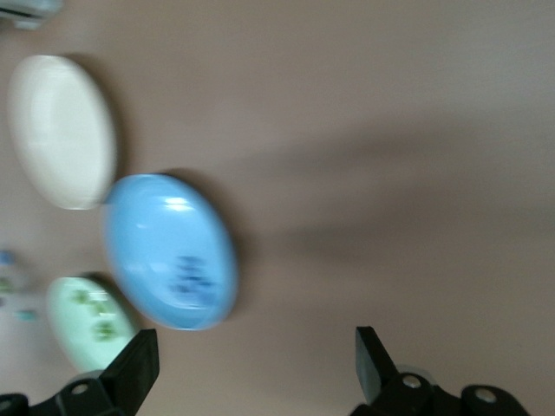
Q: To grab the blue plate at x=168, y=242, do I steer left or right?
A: left
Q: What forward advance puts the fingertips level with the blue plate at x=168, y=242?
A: 9.5 inches
